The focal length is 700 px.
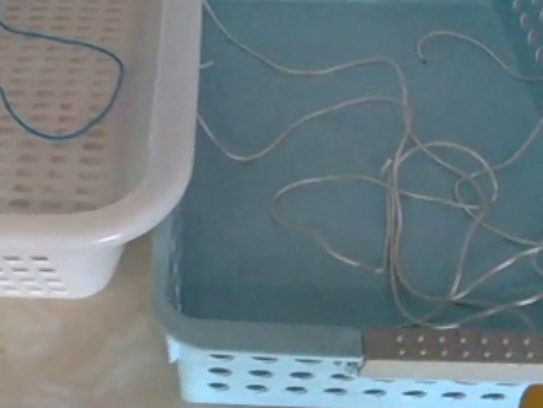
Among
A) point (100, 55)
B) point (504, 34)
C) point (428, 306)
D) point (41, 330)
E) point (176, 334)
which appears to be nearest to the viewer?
point (176, 334)

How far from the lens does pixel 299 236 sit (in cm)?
33.3

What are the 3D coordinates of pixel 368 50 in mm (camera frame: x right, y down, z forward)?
(55, -90, 416)

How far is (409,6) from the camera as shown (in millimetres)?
437

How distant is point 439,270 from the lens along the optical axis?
328mm

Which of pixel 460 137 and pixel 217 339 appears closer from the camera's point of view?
pixel 217 339

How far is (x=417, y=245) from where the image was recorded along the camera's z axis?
336mm

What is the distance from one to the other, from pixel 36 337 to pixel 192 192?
102 millimetres

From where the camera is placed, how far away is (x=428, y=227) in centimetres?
34.2

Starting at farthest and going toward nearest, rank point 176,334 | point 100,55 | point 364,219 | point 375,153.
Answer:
point 100,55, point 375,153, point 364,219, point 176,334

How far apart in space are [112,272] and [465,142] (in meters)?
0.196

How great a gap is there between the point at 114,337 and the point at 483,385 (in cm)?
14.6

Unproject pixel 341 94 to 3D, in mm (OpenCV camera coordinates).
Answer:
(38, -60, 392)

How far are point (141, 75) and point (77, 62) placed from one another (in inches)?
1.56

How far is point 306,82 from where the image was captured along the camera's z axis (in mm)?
396

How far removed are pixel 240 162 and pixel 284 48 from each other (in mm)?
93

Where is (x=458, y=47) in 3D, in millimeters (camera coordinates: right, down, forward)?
(108, -92, 421)

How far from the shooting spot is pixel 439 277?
326 millimetres

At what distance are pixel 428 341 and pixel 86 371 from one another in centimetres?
14.3

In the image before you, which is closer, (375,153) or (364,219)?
(364,219)

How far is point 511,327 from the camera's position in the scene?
0.317 metres

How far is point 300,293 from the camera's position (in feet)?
1.036

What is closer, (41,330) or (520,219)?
(41,330)
